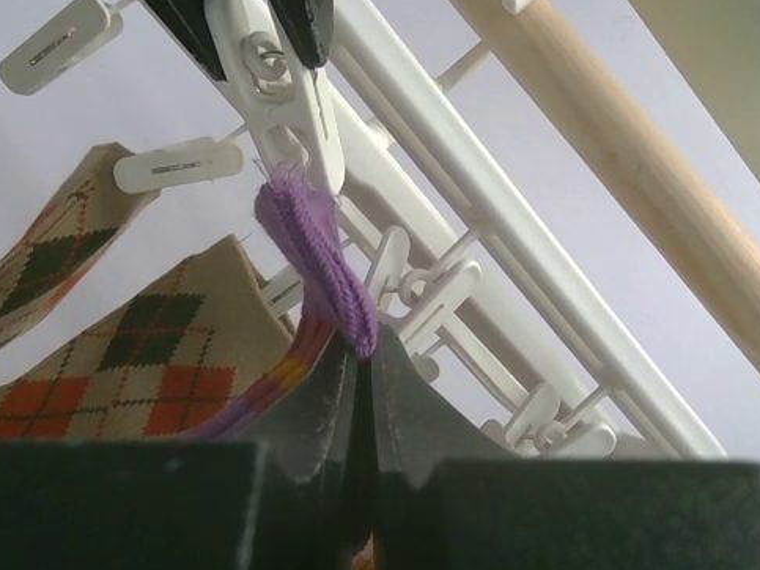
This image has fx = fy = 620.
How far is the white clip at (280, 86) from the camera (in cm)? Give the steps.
Real size ≈ 2.0 cm
Endpoints: (241, 103), (321, 69)
Size in the image = sqrt((321 - 241)^2 + (103 - 69)^2) = 87 px
Depth = focal length * real size / size in the image = 620 * 2.0 / 87 = 14.3 cm
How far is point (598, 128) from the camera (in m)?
0.22
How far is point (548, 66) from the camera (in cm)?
22.7
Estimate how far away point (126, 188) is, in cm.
23.7
